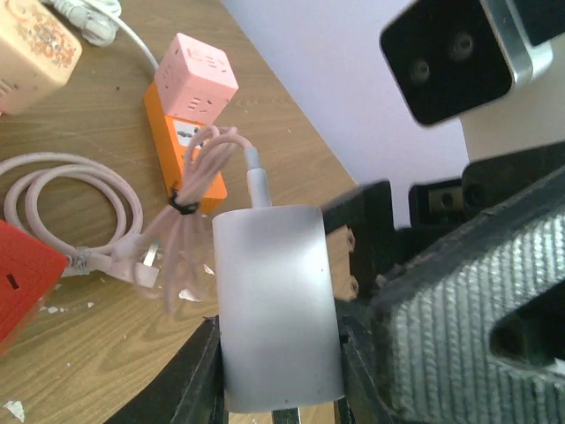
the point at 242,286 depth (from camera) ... 7 cm
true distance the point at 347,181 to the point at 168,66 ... 37 cm
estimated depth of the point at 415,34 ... 12 cm
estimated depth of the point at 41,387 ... 21 cm
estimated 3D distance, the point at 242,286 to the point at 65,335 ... 22 cm
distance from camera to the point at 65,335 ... 23 cm
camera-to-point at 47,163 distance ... 28 cm
